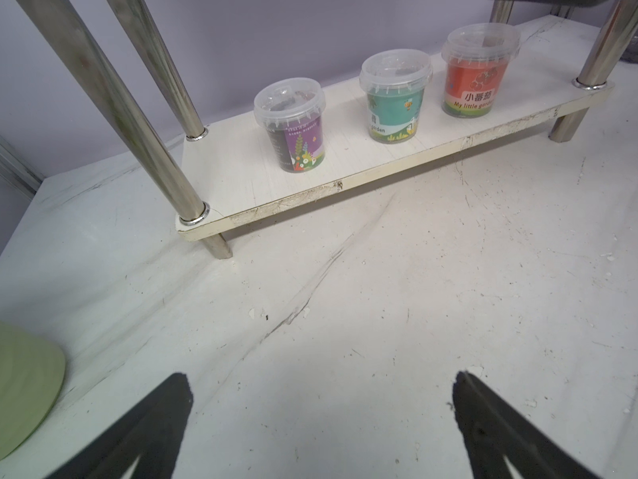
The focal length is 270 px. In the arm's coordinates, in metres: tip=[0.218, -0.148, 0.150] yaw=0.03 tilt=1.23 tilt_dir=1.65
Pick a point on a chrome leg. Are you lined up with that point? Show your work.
Chrome leg: pixel (616, 34)
Where the gripper would land if lowered straight down: (350, 447)
Gap right in the image ≈ 0.293 m
Gap up in the image ≈ 0.290 m
Image right, in the arm's axes = (cos(yaw), sin(yaw)) = (cos(0.03), sin(0.03)) = (1.000, 0.030)
Image up, in the arm's axes = (-sin(yaw), cos(yaw)) = (-0.030, 1.000)
Move = gap right × image right + gap up × image up = 0.293 × (1.000, 0.030) + 0.290 × (-0.030, 1.000) = (0.284, 0.299) m
Goal = tip + move = (0.218, -0.148) + (0.284, 0.299) = (0.502, 0.151) m
Length of the move = √(0.284² + 0.299²) = 0.412 m
Lined up (within 0.02 m)? 0.412 ≥ 0.02, so no
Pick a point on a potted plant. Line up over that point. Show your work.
Potted plant: pixel (5, 365)
Where the gripper would land if lowered straight down: (350, 447)
Gap right in the image ≈ -0.263 m
Gap up in the image ≈ 0.046 m
Image right, in the arm's axes = (cos(yaw), sin(yaw)) = (cos(0.03), sin(0.03)) = (1.000, 0.030)
Image up, in the arm's axes = (-sin(yaw), cos(yaw)) = (-0.030, 1.000)
Move = gap right × image right + gap up × image up = -0.263 × (1.000, 0.030) + 0.046 × (-0.030, 1.000) = (-0.264, 0.038) m
Goal = tip + move = (0.218, -0.148) + (-0.264, 0.038) = (-0.046, -0.110) m
Length of the move = √((-0.264)² + 0.038²) = 0.267 m
Already lined up (within 0.02 m)? 0.267 ≥ 0.02, so no
